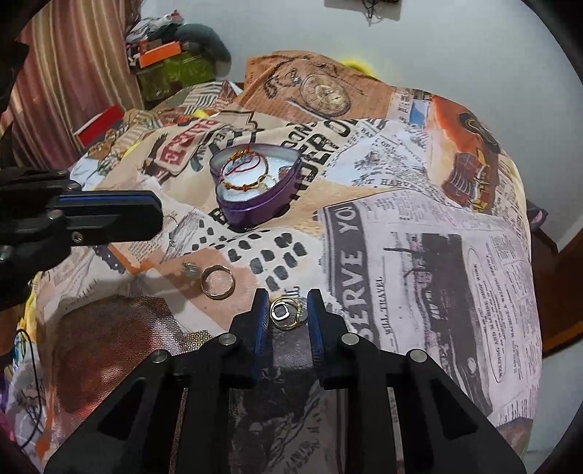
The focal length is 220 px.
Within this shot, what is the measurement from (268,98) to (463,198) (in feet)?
1.435

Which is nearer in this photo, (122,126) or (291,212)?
(291,212)

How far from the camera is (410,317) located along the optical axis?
0.127 meters

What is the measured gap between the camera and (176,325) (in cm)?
11.4

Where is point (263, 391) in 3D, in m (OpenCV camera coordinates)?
(-0.010, 0.075, 0.094)

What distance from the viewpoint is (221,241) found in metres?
0.202

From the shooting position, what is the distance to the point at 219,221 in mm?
220

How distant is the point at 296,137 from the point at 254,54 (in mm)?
1388

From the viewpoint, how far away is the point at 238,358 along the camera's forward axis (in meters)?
0.070

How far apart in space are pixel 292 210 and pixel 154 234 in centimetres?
15.3

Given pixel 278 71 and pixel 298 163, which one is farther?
pixel 278 71

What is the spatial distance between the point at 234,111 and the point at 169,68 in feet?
3.690

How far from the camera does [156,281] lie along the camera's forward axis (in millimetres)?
136

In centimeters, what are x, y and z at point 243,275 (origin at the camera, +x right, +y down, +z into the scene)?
(-2.6, 2.2, 14.0)

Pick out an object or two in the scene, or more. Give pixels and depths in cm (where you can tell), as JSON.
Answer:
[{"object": "thin hook earring", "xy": [171, 237], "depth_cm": 20.1}, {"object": "bedspread", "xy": [418, 274], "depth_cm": 14.7}, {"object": "small silver stud", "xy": [190, 269], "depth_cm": 14.3}, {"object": "plain gold band", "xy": [218, 282]}, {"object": "tin", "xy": [254, 190], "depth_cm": 20.9}]

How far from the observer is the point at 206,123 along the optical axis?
1.040 feet

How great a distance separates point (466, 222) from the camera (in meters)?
0.184
